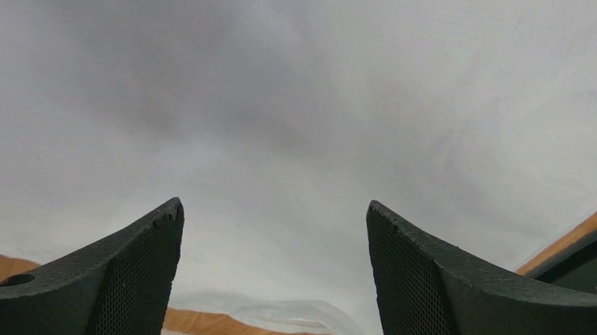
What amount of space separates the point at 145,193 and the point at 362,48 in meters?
0.132

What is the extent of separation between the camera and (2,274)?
23.4cm

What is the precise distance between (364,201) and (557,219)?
0.415 ft

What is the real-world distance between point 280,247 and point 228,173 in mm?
66

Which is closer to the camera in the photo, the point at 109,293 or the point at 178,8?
the point at 109,293

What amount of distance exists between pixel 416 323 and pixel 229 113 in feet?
0.397

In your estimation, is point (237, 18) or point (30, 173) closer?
point (237, 18)

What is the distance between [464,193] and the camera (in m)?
0.228

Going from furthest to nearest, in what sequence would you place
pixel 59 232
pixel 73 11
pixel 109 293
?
pixel 59 232 > pixel 73 11 > pixel 109 293

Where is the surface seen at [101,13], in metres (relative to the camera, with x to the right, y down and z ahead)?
(-0.077, -0.060, 0.147)

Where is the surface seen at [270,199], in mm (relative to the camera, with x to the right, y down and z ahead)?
(-16, 17, 217)

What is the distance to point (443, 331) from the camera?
0.273ft

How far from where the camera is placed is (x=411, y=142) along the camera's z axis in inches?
7.94

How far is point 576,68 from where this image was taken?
0.185m

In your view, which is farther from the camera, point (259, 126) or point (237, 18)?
point (259, 126)

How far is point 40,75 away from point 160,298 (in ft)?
0.367

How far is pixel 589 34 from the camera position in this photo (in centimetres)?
17.5

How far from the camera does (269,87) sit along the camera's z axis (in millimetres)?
175

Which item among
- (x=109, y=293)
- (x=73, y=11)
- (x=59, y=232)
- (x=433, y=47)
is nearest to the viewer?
(x=109, y=293)

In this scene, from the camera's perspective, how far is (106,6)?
14.6cm

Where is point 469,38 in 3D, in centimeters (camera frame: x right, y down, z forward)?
(7.3, -5.5, 17.0)

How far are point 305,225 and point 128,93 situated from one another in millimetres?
122

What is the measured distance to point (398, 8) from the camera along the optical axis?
0.159 meters
